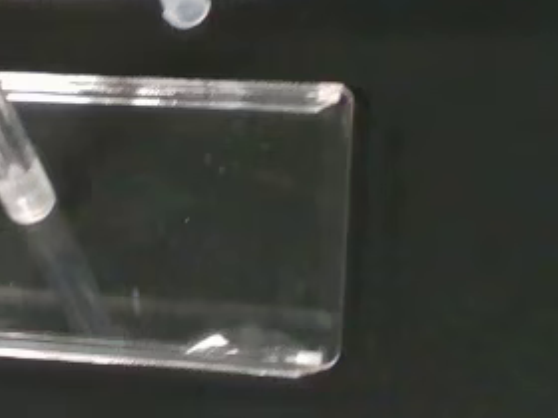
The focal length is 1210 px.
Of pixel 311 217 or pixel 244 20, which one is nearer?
pixel 311 217

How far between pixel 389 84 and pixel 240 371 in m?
0.11

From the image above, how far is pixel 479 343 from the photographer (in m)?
0.36

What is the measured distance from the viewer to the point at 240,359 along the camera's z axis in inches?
14.01

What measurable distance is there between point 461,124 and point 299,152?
0.168 feet

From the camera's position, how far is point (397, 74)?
0.40 metres

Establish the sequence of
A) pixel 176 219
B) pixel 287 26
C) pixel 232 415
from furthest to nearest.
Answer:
pixel 287 26 → pixel 176 219 → pixel 232 415

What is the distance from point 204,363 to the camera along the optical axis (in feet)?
1.17

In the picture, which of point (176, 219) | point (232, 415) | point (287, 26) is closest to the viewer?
point (232, 415)

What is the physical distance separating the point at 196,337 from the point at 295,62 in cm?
10.1

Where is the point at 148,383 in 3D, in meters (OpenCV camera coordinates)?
(-0.038, 0.051, 0.355)

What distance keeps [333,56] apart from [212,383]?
118 mm

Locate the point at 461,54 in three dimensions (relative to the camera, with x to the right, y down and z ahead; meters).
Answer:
(0.059, -0.050, 0.400)

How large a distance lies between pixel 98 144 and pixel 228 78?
48mm

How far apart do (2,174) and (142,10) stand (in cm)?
9.4

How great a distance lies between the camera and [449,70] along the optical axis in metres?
0.40

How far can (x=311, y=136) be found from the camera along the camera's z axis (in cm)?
38.8

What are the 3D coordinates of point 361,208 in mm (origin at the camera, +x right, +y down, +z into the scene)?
(25, 0, 377)

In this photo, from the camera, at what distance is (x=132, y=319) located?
36.3cm

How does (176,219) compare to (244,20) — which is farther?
(244,20)

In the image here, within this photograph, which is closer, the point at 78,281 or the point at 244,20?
the point at 78,281

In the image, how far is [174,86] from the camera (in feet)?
1.31

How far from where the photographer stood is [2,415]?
1.157ft
